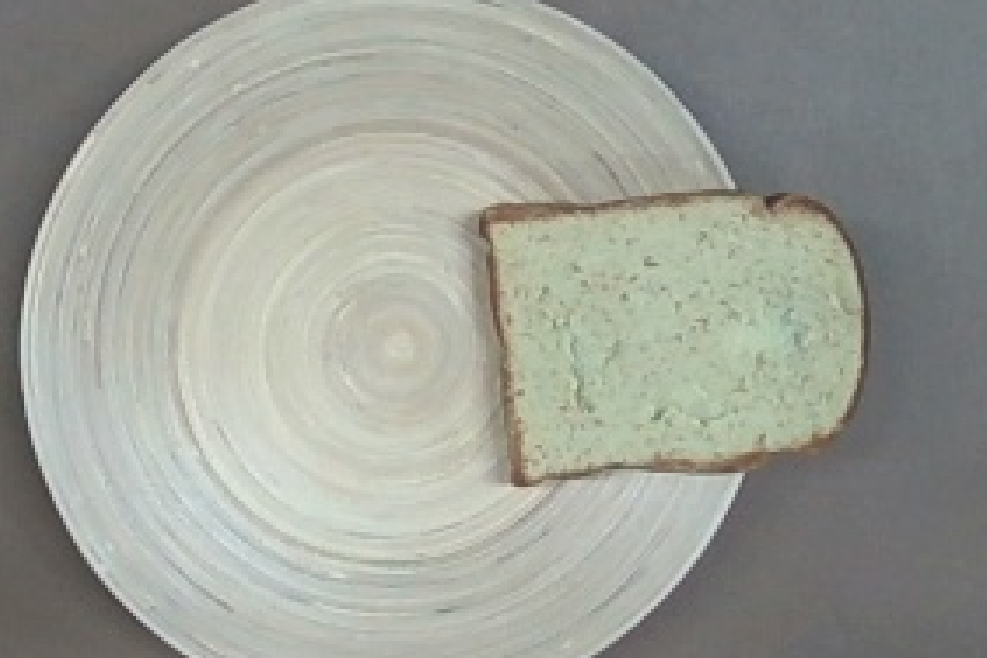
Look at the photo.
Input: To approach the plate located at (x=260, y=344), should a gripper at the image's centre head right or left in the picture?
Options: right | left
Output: left
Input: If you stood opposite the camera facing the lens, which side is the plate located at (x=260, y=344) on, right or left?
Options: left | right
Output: right
